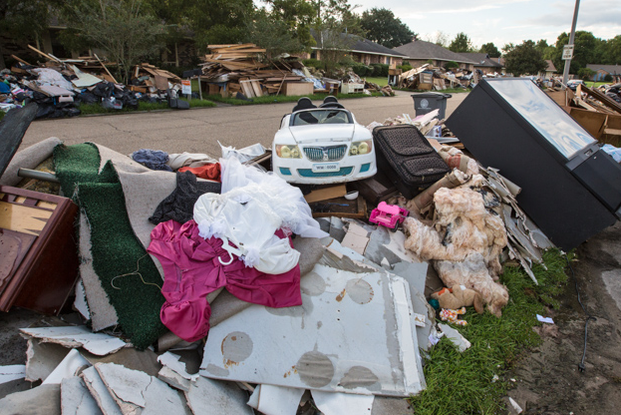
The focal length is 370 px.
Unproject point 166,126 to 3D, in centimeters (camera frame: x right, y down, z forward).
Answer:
(-381, -220, 997)

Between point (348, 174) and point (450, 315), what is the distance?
1.84 m

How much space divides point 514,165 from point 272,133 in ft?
20.3

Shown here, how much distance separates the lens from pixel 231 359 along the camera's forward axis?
7.62 feet

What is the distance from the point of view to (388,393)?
2.26 metres

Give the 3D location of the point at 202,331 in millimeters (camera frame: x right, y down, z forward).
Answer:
(-672, 777, 2435)

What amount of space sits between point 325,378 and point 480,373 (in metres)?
1.09

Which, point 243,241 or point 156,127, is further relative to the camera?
point 156,127

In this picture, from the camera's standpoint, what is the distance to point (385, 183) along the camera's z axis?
4388 mm

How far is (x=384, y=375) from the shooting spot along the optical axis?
7.65 ft

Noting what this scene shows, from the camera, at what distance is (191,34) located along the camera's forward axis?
2667 cm

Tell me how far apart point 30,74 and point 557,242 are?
52.5 feet

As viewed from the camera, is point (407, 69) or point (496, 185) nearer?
point (496, 185)

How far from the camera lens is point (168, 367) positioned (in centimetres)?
224

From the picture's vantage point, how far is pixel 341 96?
20173 mm

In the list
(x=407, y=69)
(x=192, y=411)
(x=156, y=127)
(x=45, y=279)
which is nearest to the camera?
(x=192, y=411)

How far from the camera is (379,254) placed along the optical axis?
3.47m

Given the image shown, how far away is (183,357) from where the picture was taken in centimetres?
241

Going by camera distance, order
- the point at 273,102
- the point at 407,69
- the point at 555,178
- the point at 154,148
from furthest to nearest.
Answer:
1. the point at 407,69
2. the point at 273,102
3. the point at 154,148
4. the point at 555,178

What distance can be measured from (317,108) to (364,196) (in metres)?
1.85

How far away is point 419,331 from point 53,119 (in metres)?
11.7

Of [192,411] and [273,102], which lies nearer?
[192,411]

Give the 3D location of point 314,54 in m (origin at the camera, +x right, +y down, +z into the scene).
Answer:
(0.53, -17.82, 41.42)
